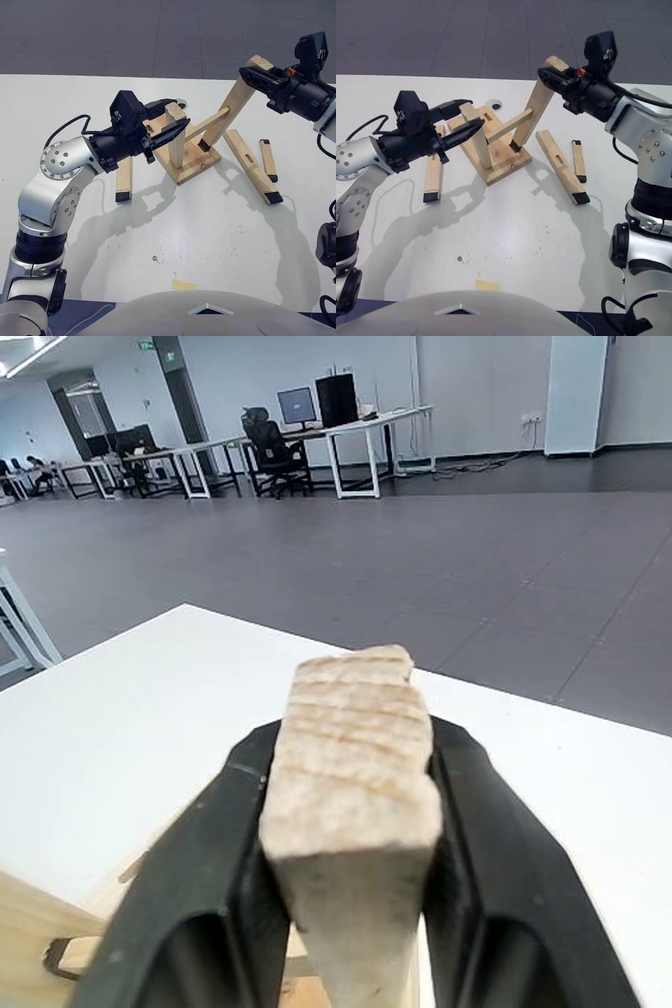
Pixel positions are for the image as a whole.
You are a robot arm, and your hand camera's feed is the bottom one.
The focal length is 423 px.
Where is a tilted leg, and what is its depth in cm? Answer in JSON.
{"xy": [350, 756], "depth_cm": 6.9}
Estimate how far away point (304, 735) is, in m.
0.074
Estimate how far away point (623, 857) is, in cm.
28.4
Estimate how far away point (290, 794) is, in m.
0.065
